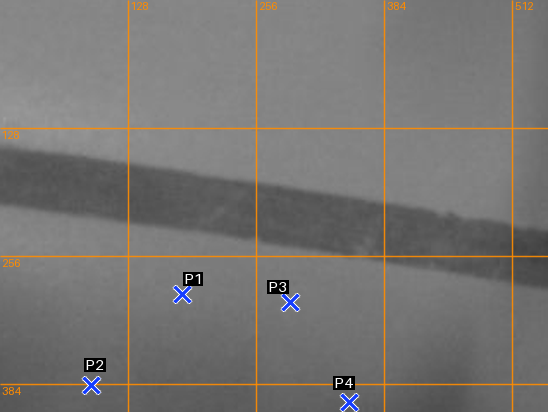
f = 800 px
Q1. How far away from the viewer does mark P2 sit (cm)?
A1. Along the camera's viewing axis, mark P2 is 13.8 cm out.

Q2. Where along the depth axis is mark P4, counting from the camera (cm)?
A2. From where the picture was taken, mark P4 is about 14.0 cm away.

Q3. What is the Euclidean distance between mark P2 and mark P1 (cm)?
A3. Mark P2 and mark P1 sit about 2.3 cm from each other.

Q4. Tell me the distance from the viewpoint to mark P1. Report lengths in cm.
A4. The range from the camera to mark P1 is 13.7 cm.

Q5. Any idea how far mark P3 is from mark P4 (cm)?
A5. A straight line from mark P3 to mark P4 would be 2.1 cm long.

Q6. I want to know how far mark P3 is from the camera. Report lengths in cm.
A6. Looking through the camera, mark P3 is about 13.7 cm away.

